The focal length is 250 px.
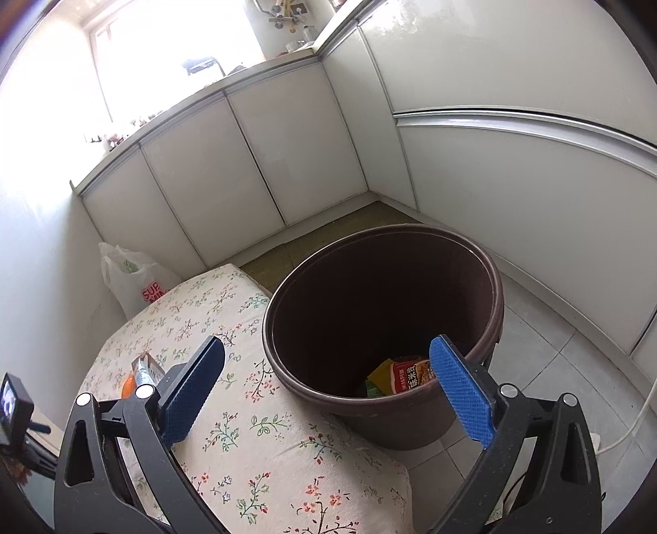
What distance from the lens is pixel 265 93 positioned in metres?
0.796

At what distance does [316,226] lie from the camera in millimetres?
1137

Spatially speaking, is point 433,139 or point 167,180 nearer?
point 433,139

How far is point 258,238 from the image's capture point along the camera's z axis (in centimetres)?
107.0

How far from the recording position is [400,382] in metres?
0.353

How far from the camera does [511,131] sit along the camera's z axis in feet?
0.967

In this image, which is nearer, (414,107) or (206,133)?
(414,107)

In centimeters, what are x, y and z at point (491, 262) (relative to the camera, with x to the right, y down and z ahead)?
(16.6, -0.6, 22.1)

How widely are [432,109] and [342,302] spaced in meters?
0.467

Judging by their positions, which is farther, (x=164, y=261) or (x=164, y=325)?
(x=164, y=261)

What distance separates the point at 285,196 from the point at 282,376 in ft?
2.997

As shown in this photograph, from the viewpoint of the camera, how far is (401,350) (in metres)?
0.441

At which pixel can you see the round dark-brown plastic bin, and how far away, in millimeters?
(484,288), 226 millimeters

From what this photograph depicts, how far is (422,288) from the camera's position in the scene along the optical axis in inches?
14.17

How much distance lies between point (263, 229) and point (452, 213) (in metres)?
0.761

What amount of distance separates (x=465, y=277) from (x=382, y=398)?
0.188m

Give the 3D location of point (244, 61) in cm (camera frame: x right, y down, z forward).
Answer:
(-49.4, -121.8, 105.6)

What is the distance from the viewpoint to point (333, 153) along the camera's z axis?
987mm
